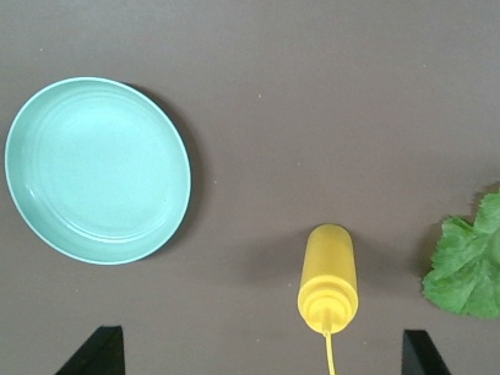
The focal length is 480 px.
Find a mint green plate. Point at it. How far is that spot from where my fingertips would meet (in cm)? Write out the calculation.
Where the fingertips would meet: pixel (266, 340), depth ~ 16.4 cm
Mint green plate: pixel (94, 158), depth ~ 50.2 cm
Forward = object depth - fingertip depth = 50.2 - 16.4 = 33.8 cm
Right of the fingertips ~ -20.5 cm
Down from the fingertips ~ -6.9 cm
Total distance = sqrt(forward**2 + right**2 + down**2) = sqrt(33.8**2 + (-20.5)**2 + (-6.9)**2) = 40.1 cm
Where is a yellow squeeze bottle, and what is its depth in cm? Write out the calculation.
Pixel: (329, 284)
Opposite edges: (299, 308), (357, 308)
Span in pixels = 357 - 299 = 58 px
True span ~ 4.1 cm
Distance = focal length * true span / span in pixels = 480 * 4.1 / 58 = 33.9 cm
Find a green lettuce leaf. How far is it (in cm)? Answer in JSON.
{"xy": [484, 266], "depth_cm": 48.6}
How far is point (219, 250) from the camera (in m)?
0.519
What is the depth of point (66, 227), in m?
0.515
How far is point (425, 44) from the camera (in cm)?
45.5
